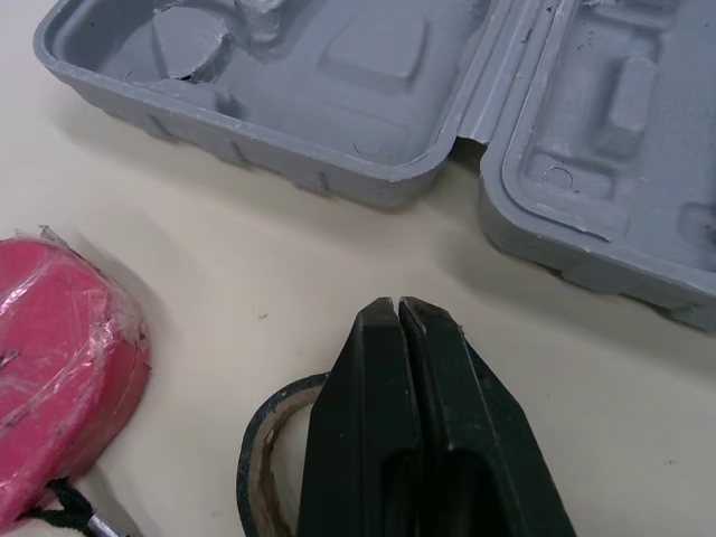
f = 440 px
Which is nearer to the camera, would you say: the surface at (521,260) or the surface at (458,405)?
The surface at (458,405)

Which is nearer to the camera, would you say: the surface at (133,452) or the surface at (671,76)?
The surface at (133,452)

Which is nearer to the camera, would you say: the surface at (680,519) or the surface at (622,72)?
The surface at (680,519)

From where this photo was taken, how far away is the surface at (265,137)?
10.6 cm

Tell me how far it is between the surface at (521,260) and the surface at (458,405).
6.1 cm

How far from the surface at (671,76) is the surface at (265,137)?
11.2 cm

